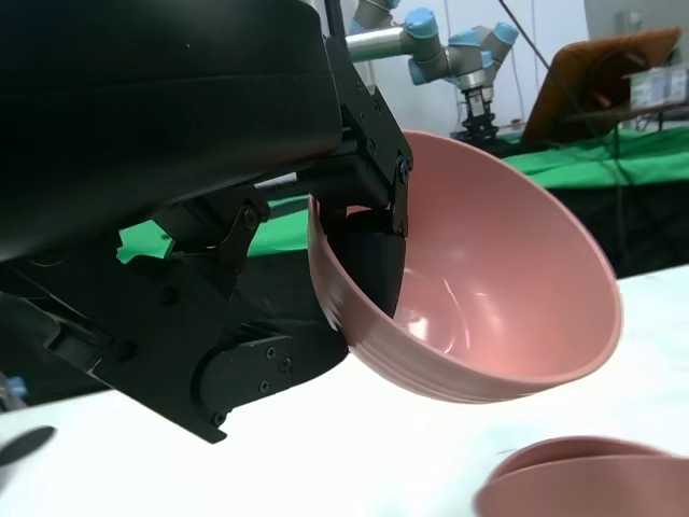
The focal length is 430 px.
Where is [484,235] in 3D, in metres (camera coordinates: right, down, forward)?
(0.062, -0.011, 0.196)

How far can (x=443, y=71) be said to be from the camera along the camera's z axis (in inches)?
45.21

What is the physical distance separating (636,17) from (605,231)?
39.40 inches

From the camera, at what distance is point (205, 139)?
0.062m

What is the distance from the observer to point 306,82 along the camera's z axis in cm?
8.0

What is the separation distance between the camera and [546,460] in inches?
9.00

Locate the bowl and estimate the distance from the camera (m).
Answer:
[484, 292], 0.191 m

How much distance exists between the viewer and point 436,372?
116 mm

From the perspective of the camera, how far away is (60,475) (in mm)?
380

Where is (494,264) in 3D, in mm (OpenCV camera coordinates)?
(65, 3, 192)

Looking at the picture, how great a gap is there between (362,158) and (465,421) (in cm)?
29.4

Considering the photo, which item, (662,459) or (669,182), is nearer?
(662,459)

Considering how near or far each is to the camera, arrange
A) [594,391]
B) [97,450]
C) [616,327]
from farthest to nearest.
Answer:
1. [97,450]
2. [594,391]
3. [616,327]

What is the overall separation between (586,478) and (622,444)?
0.035 m

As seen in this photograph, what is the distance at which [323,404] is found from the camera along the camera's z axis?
0.406 m

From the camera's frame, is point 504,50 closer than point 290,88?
No

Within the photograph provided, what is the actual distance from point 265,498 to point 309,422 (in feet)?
0.271

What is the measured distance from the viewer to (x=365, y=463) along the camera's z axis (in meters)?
0.322
